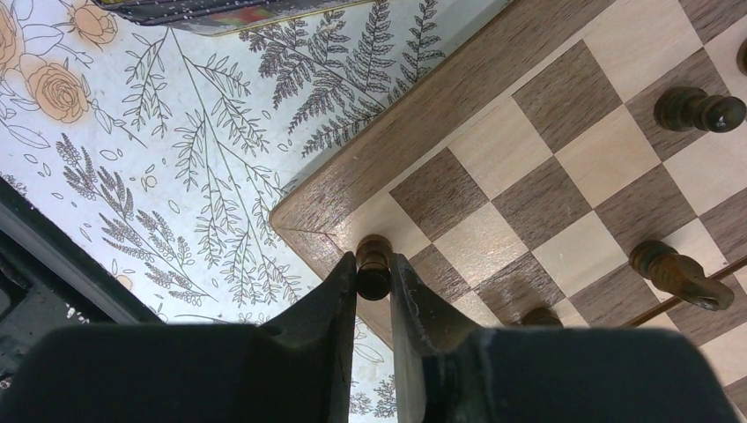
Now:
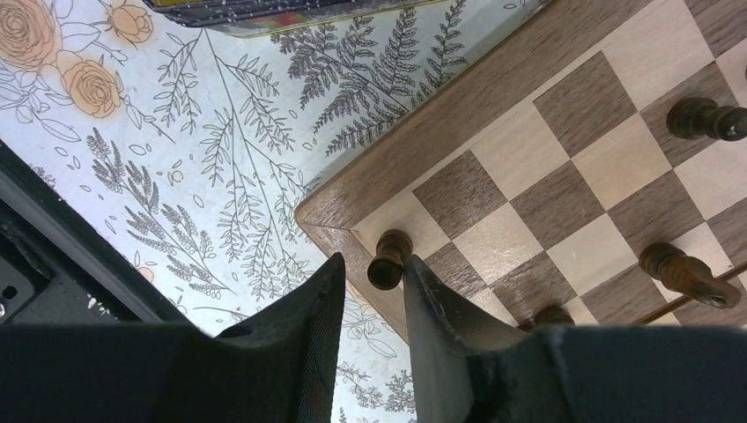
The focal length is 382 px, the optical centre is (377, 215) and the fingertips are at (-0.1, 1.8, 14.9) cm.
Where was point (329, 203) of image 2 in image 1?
[303, 206]
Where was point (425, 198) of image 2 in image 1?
[402, 199]
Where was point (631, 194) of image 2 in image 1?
[618, 190]
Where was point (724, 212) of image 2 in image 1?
[717, 207]
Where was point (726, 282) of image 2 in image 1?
[719, 281]
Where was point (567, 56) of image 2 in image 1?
[547, 46]
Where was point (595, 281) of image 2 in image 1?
[583, 282]
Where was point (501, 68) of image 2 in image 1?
[477, 60]
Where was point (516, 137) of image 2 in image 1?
[496, 133]
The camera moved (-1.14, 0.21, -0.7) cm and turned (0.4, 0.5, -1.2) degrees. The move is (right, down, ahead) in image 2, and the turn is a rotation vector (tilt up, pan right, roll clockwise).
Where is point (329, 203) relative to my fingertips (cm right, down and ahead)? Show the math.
In image 1: (303, 206)
Lens distortion: small
Without the rotation = (303, 206) rotated by (-0.4, -0.5, 1.2) degrees = (300, 207)
Disparity in x = 300 - 329 = -29 px
Pixels from centre = 300 - 377 = -77 px
Depth = (focal length × move right - pixels from centre × move ahead) / disparity = (382 × (-1.14) - (-77) × (-0.7)) / (-29) = (-435.48 - 53.9) / (-29) = -489.38 / (-29) = 16.9 cm
Right of the camera = (x - centre x) × depth / focal length = (329 - 377) × 16.9 / 382 = -2.1 cm
Down from the camera = (y - centre y) × depth / focal length = (203 - 215) × 16.9 / 382 = -0.5 cm
From the fingertips = (right, down, depth) - fingertips = (-2.1, -0.5, 16.9) - (-0.1, 1.8, 14.9) = (-2.0, -2.3, 2.0) cm
Between the fingers? no
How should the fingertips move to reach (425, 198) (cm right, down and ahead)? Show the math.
In image 1: (402, 199)
Lens distortion: small
Without the rotation = (402, 199) rotated by (-0.4, -0.5, 1.2) degrees = (399, 202)
Disparity in x = 399 - 425 = -26 px
Pixels from centre = 399 - 377 = 22 px
Depth = (focal length × move right - pixels from centre × move ahead) / disparity = (382 × (-1.14) - 22 × (-0.7)) / (-26) = (-435.48 - (-15.4)) / (-26) = -420.08 / (-26) = 16.2 cm
Right of the camera = (x - centre x) × depth / focal length = (425 - 377) × 16.2 / 382 = 2.0 cm
Down from the camera = (y - centre y) × depth / focal length = (198 - 215) × 16.2 / 382 = -0.7 cm
From the fingertips = (right, down, depth) - fingertips = (2.0, -0.7, 16.2) - (-0.1, 1.8, 14.9) = (2.1, -2.5, 1.3) cm
Between the fingers? no
